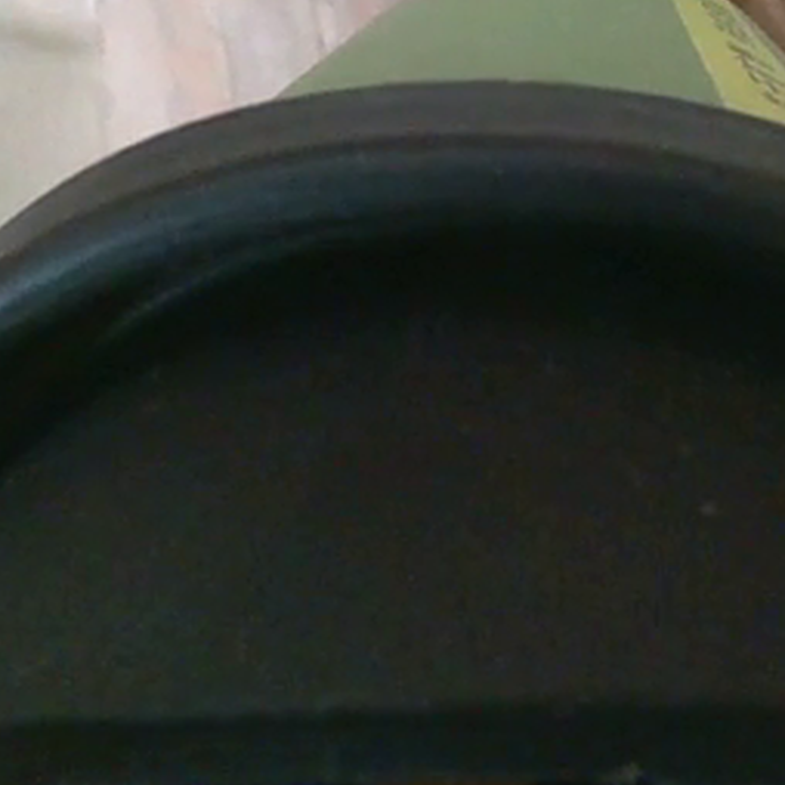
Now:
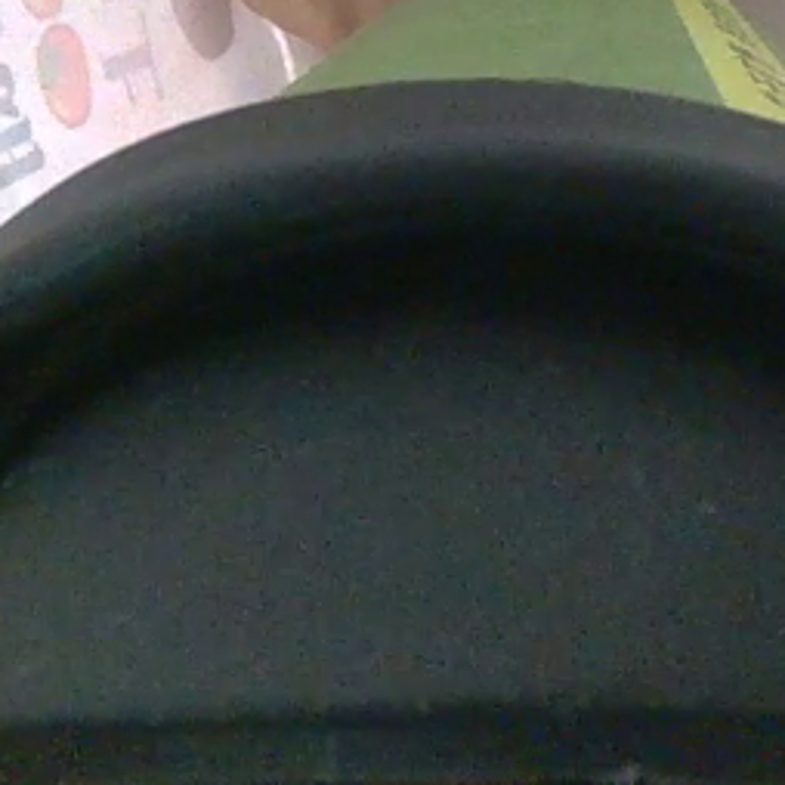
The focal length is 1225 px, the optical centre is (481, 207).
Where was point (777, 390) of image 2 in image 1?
on the gripper
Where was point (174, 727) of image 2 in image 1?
on the gripper
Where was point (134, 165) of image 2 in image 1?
on the gripper
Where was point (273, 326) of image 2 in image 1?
on the gripper
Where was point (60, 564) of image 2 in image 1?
on the gripper
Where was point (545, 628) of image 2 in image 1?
on the gripper
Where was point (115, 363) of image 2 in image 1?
on the gripper
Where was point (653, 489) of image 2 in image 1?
on the gripper
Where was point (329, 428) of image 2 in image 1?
on the gripper
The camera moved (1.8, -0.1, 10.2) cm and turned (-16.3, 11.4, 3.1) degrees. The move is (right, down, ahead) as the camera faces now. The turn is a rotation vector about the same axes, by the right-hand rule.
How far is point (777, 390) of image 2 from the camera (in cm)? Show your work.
Match in image 1: it moves with the camera, so can't triangulate
Depth by eye: about 5.5 cm
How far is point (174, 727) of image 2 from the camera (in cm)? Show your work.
Match in image 1: it moves with the camera, so can't triangulate
Depth by eye: about 4.6 cm
